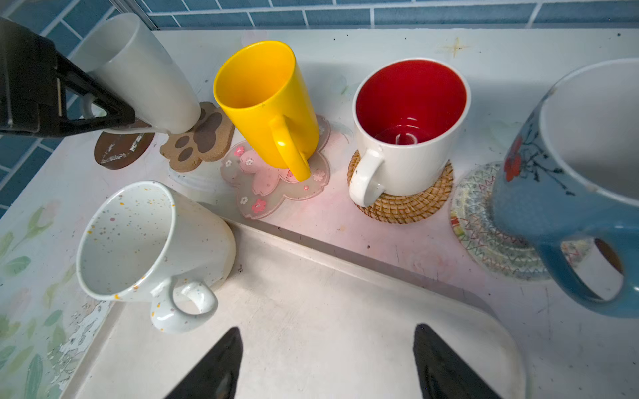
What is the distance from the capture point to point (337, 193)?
25.8 centimetres

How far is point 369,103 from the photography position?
204mm

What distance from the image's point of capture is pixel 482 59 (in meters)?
0.282

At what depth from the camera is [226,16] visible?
0.466 m

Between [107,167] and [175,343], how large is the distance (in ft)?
1.025

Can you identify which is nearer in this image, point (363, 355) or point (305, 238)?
point (363, 355)

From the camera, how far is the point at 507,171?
6.03 inches

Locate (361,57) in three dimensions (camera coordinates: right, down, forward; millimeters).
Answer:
(59, -208, 333)

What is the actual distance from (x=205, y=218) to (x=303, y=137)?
0.398 feet

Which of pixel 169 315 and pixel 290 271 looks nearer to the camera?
pixel 169 315

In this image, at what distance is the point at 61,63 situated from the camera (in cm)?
17.5

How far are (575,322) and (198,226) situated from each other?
0.307 metres

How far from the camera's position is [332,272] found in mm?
224

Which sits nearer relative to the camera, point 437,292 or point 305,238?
point 437,292

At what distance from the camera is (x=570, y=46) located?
0.855ft

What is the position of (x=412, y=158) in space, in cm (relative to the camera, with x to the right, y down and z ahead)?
(6.7, -3.4, 16.8)

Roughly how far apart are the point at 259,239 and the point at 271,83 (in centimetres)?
16.2
